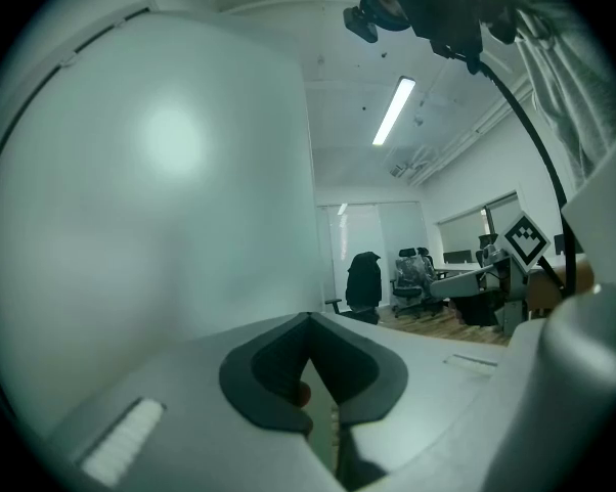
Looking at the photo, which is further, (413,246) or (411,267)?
(413,246)

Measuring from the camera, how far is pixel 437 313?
76.95 inches

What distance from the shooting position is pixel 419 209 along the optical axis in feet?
10.107

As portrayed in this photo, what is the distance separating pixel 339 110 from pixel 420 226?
2972mm

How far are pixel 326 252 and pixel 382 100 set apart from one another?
120.10 inches

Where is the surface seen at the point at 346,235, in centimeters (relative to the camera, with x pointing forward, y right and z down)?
(311.2, 79.5, -21.0)

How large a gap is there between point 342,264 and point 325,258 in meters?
0.352

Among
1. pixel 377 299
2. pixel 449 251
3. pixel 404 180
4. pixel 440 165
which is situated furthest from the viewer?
pixel 404 180

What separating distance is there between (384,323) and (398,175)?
3.088 metres

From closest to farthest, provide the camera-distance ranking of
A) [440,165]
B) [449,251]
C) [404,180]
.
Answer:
1. [440,165]
2. [449,251]
3. [404,180]

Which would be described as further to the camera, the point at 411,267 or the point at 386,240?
the point at 386,240

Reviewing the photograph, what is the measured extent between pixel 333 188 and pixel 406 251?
6.557 ft

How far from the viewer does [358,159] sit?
322.9 centimetres

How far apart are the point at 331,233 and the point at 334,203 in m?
0.676

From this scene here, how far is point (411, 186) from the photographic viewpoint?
310.5 centimetres

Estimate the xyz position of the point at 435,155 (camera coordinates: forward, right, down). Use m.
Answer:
(2.277, 2.602, -1.801)

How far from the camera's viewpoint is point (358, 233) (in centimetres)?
310.8

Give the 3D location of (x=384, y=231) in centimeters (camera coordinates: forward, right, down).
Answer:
(308.6, 164.0, -29.7)

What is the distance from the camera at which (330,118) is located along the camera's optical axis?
2.328 m

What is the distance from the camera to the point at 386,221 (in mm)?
3112

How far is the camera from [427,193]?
3056mm

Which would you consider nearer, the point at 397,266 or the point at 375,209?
the point at 397,266

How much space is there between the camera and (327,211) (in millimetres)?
3185
